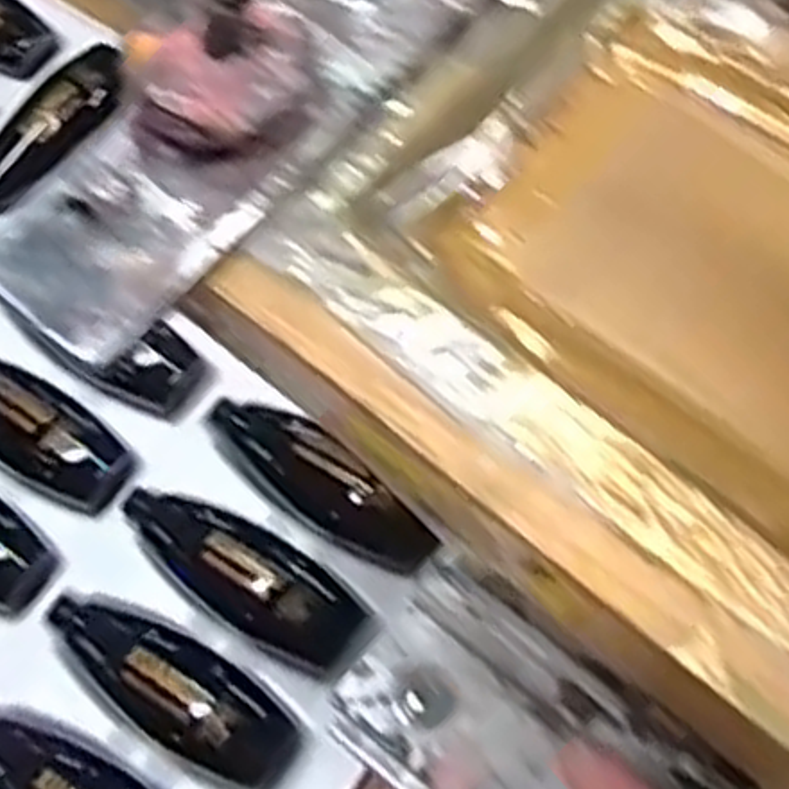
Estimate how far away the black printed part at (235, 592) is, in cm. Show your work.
Edge pixels: (131, 493), (352, 650)
Physical span ≈ 10.3 cm
Span in pixels = √((352 - 131)² + (650 - 493)²) = 271 px
Focal length ≈ 1240 px
Depth = focal length · physical span / span in pixels = 1240 · 10.3 / 271 = 47.1 cm
